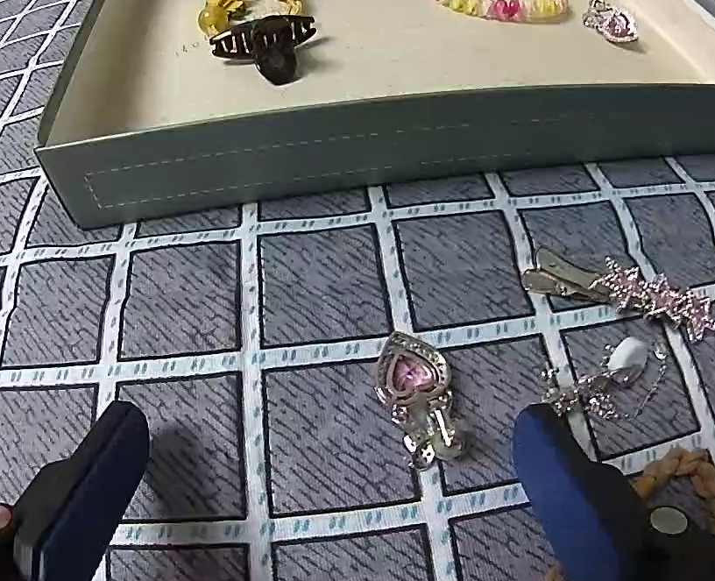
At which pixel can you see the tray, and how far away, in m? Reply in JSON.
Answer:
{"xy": [410, 153], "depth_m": 0.157}

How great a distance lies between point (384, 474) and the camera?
0.118m

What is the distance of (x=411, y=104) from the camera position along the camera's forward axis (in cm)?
14.1

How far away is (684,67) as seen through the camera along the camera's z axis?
8.57 inches

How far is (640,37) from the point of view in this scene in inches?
9.10

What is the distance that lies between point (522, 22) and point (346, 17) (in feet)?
0.275

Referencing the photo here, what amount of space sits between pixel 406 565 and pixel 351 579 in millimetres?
12

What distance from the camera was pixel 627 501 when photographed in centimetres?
7.6

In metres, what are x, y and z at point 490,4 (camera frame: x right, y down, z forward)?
(0.063, -0.131, 0.220)

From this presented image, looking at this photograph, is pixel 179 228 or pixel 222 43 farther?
pixel 222 43

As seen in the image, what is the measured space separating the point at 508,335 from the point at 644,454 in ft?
0.158

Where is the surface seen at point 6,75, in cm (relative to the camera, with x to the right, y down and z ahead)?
(-17.8, -10.8, 21.7)

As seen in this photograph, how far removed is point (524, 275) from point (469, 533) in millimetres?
72

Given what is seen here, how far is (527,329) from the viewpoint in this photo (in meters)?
0.138

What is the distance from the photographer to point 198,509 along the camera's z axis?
0.366ft

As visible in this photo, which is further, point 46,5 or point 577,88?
point 46,5

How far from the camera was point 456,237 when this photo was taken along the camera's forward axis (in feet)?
0.508

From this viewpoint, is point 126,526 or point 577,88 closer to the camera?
point 126,526
